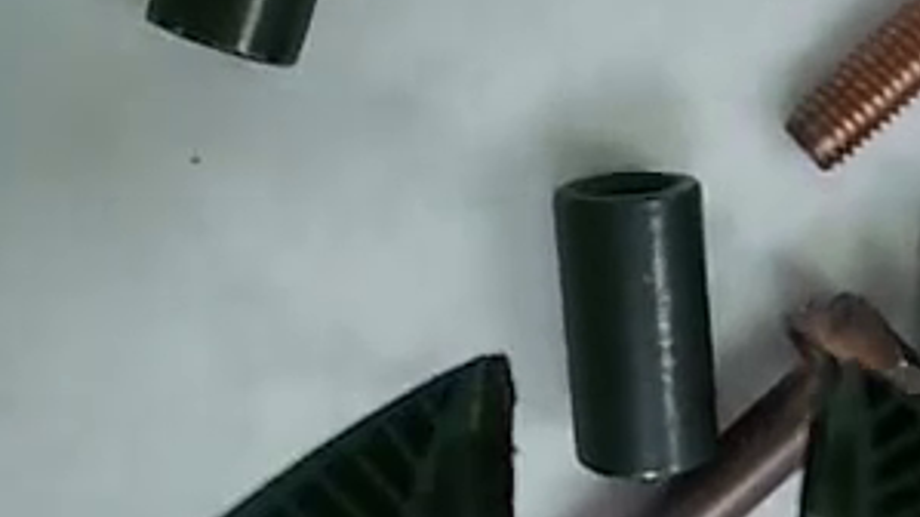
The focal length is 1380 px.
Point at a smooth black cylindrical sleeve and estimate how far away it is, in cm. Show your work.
Location: (629, 226)
Edge pixels: (625, 172), (649, 479)
Size in the image = √((649 − 625)² + (479 − 172)²) = 308 px
Physical size ≈ 3.7 cm
Depth = focal length × physical size / size in the image = 1380 × 3.7 / 308 = 16.6 cm
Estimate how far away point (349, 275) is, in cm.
17.5
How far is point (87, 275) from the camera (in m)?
0.171
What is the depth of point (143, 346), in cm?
17.4
